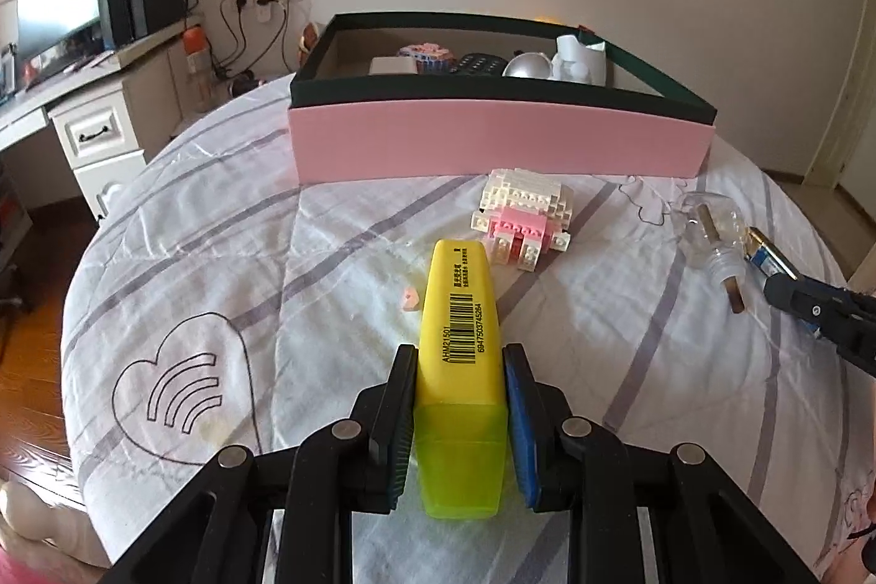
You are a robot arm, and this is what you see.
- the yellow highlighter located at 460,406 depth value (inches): 3.6
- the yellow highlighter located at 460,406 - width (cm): 2.3
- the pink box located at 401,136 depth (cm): 19.2
